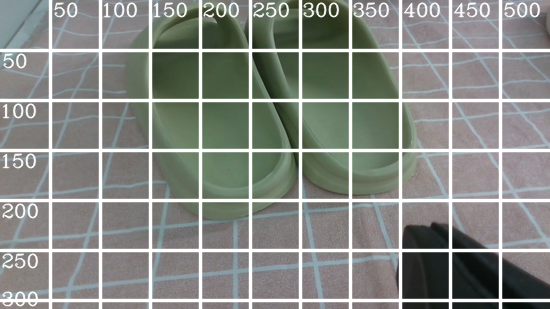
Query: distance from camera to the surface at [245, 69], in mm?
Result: 304 mm
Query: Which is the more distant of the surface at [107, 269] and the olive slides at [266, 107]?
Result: the olive slides at [266, 107]
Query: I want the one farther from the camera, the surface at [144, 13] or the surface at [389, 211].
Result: the surface at [144, 13]
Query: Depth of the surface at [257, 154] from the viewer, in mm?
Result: 269 mm
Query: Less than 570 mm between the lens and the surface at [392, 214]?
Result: yes
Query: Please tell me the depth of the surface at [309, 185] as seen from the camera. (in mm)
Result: 274 mm
